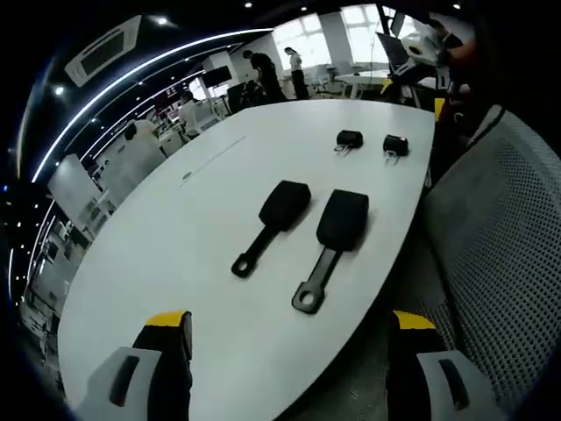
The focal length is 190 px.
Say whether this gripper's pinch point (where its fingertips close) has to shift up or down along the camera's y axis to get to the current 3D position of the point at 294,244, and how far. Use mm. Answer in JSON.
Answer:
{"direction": "up", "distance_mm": 31}

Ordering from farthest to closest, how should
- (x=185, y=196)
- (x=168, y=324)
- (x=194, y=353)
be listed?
(x=185, y=196)
(x=194, y=353)
(x=168, y=324)

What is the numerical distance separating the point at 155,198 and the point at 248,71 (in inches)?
162.00

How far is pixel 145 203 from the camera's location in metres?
0.50

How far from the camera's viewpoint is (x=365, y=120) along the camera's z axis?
0.44 metres

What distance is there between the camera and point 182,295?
0.753 ft

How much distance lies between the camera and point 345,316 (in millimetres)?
164

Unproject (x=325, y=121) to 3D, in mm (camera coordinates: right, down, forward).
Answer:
(111, -303, 488)

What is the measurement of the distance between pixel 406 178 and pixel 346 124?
0.881ft

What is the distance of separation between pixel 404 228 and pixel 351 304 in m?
0.12

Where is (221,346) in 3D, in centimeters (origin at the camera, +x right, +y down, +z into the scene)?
(-7.8, 14.3, 17.0)

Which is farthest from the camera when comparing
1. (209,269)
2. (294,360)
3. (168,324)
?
(209,269)

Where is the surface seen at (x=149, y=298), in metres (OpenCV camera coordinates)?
(-0.244, 0.132, 0.238)

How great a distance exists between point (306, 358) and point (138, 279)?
349mm

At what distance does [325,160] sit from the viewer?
1.134ft

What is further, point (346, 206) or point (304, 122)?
point (304, 122)

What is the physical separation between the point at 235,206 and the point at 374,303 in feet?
0.88

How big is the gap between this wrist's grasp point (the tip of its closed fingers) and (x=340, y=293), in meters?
0.09

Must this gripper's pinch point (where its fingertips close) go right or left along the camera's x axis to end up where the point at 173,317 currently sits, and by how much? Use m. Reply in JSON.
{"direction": "left", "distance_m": 0.065}

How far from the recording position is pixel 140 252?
0.33 meters

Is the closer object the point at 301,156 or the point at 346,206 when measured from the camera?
the point at 346,206

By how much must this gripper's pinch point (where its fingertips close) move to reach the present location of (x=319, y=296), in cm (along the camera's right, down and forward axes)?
(2.9, 1.7, 6.5)

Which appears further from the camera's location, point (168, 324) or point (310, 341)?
point (310, 341)

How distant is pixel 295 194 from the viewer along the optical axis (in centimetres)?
25.5

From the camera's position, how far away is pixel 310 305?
0.18 metres

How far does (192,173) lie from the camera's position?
0.50 m

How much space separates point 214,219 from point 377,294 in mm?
284
